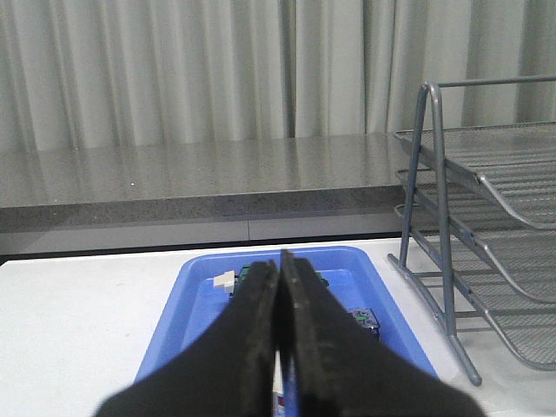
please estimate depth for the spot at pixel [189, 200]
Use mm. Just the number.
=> 724
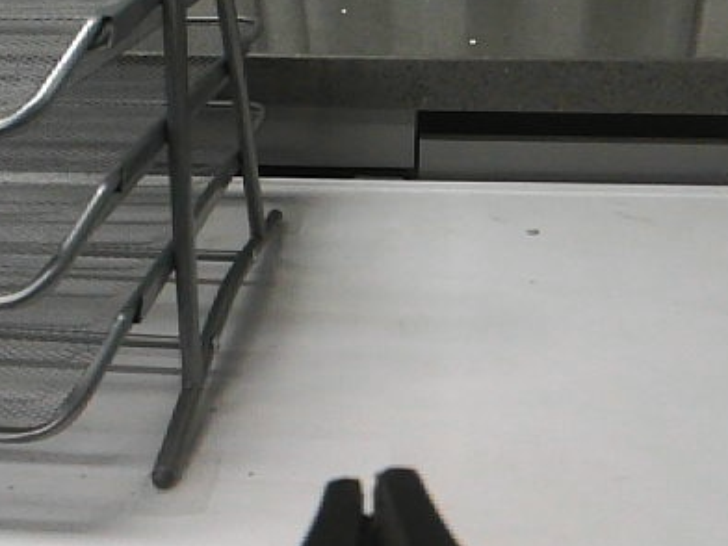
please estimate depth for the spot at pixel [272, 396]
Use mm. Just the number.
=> 449
